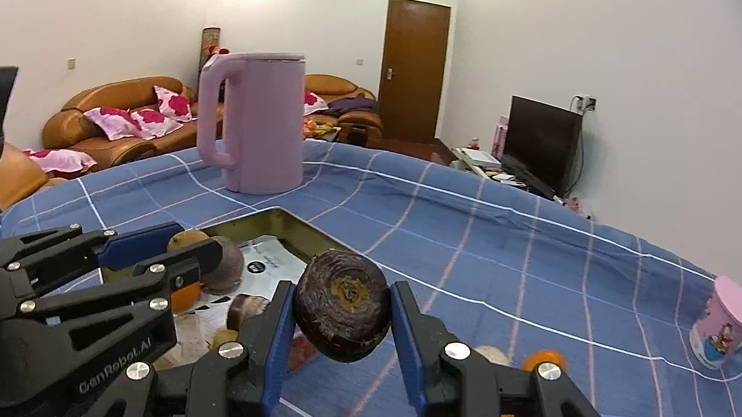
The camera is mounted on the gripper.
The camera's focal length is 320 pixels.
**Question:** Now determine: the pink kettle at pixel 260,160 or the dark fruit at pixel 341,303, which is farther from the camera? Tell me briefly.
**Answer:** The pink kettle, it's more distant.

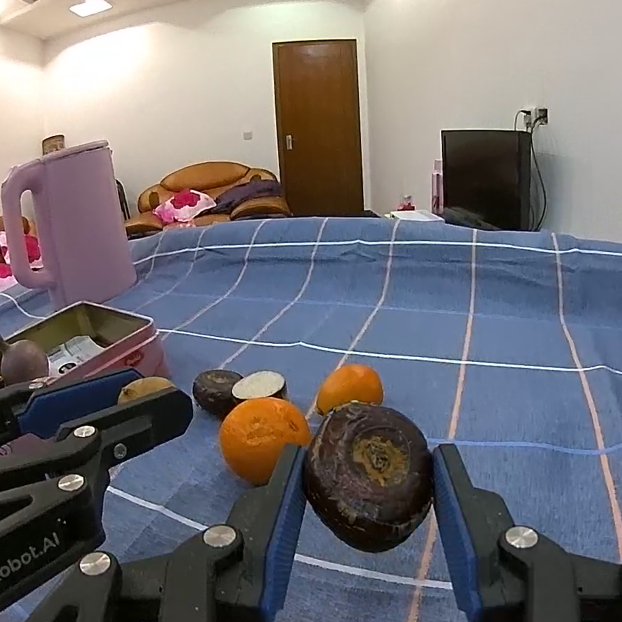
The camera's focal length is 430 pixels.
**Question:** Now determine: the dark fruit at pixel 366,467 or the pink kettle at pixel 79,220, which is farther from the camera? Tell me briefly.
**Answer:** The pink kettle, it's more distant.

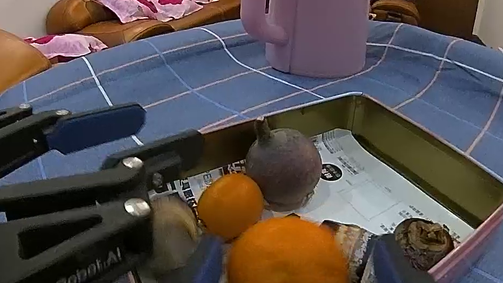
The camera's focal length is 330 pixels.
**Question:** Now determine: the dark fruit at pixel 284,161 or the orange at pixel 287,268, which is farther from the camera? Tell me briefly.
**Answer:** The dark fruit, it's more distant.

